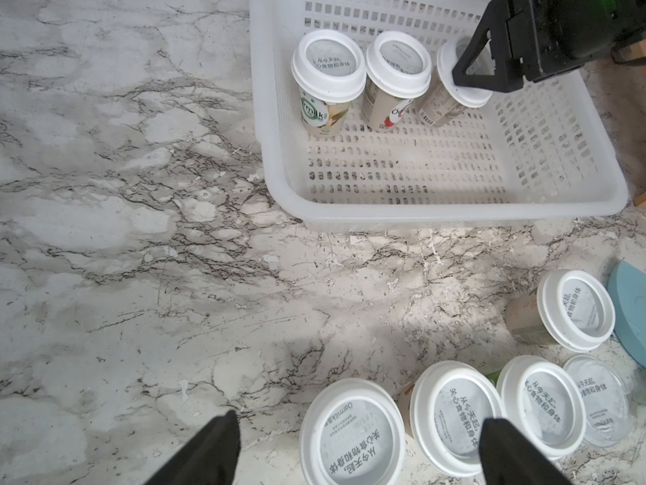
**Question:** So how far away from us is the surface at (133, 91) in this picture, in centimetres? Round it. Don't use digits.
**Answer:** thirty-six centimetres

**Question:** Give me the range from the camera to the surface at (415, 324). Give it in centimetres. Round it. Don't use digits.
**Answer:** thirty-one centimetres

**Question:** Looking at this photo, what's the depth of the surface at (418, 331), in centimetres? Round it. Don't use digits.
**Answer:** thirty centimetres

